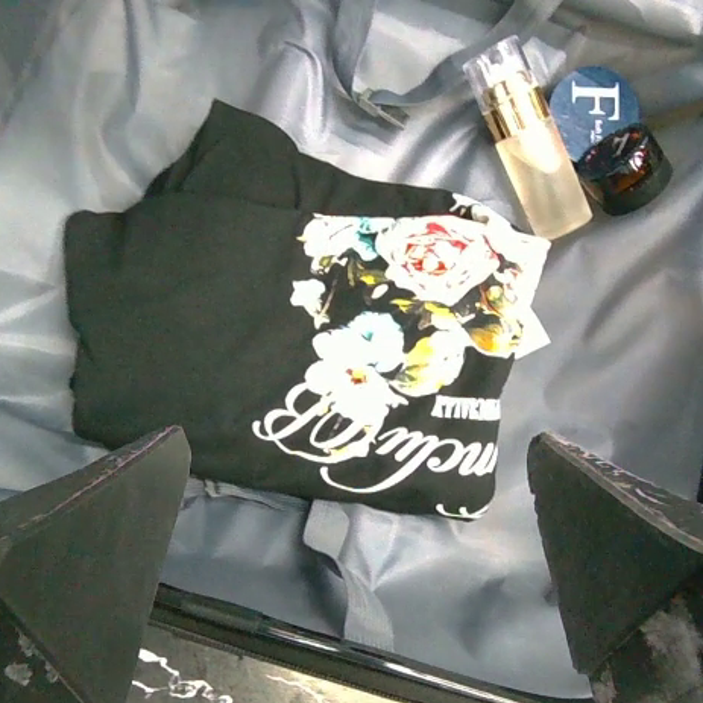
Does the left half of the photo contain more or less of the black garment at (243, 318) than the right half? more
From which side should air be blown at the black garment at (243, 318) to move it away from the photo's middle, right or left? right
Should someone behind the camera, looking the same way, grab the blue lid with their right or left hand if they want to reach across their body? left
